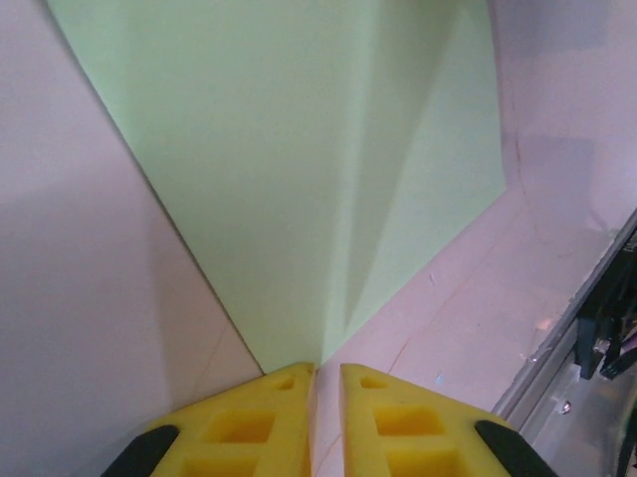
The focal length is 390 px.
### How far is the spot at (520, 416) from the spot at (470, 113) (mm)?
Straight line: 188 mm.

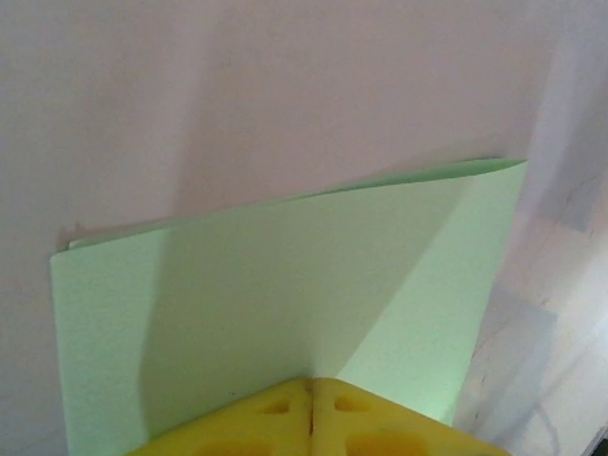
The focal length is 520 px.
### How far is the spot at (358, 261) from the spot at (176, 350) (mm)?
Straight line: 36 mm.

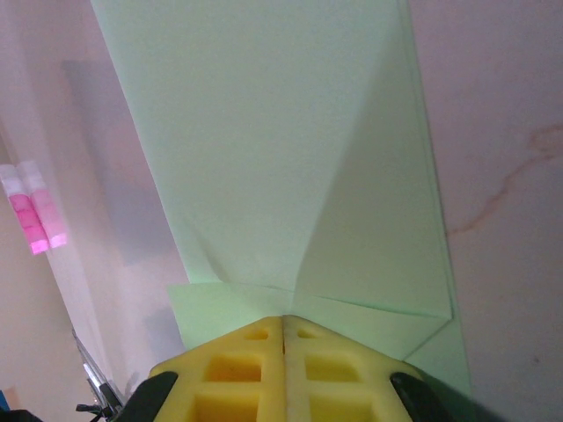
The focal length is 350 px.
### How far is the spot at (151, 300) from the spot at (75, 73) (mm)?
Straight line: 123 mm.

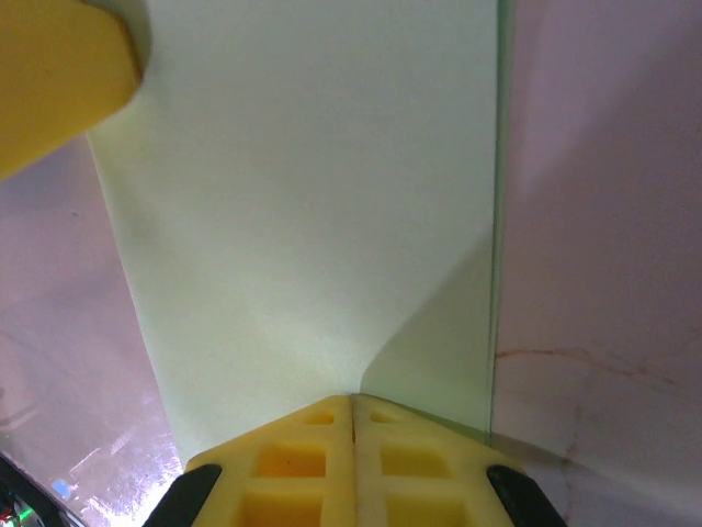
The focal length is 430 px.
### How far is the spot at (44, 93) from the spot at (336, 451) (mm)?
Straight line: 71 mm.

